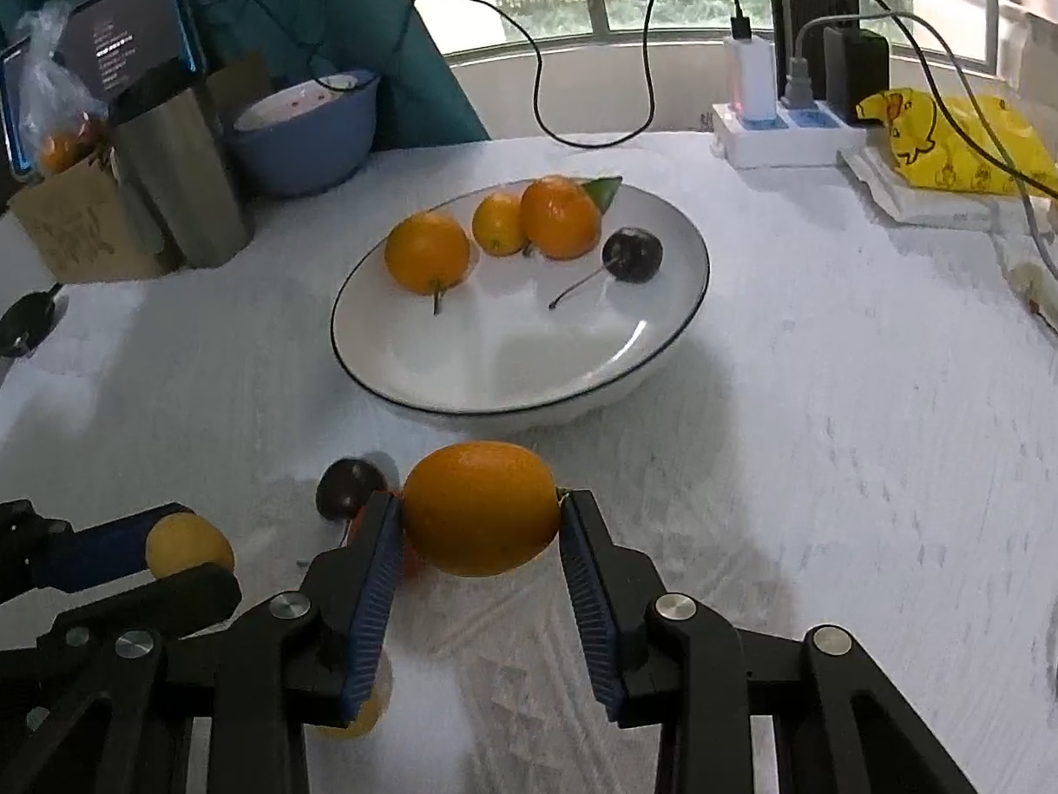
Check whether the width of the orange at pixel [561, 218] is under 2.3 centimeters. Yes or no? no
Which is more close to camera, the orange at pixel [561, 218] or the blue bowl? the orange
